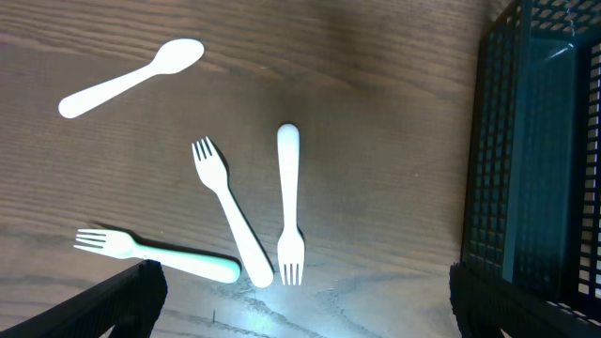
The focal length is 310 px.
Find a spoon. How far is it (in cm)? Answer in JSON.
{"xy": [180, 52], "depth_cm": 31.7}
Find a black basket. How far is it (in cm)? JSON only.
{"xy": [531, 230], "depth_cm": 30.4}
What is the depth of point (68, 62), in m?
0.317
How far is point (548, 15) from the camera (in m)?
0.288
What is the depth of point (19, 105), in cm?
31.2
